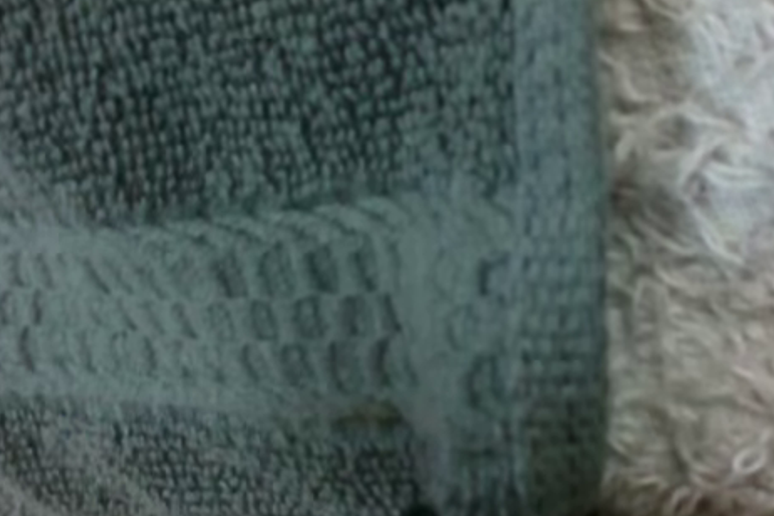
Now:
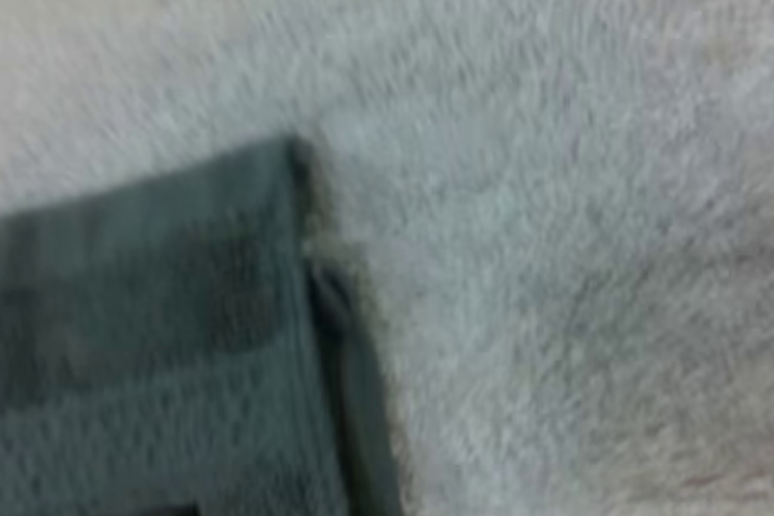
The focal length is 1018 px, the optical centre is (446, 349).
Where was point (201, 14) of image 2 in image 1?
out of view
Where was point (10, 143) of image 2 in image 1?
out of view
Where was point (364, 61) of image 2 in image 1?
out of view
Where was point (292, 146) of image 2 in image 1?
out of view
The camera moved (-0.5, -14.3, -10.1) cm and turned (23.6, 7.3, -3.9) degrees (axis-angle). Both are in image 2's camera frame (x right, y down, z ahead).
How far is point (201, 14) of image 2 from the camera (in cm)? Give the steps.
Match in image 1: out of view, so can't triangulate
Depth by eye: about 22.1 cm
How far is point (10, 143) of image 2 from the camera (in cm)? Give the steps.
Match in image 1: out of view, so can't triangulate
Depth by eye: about 24.4 cm
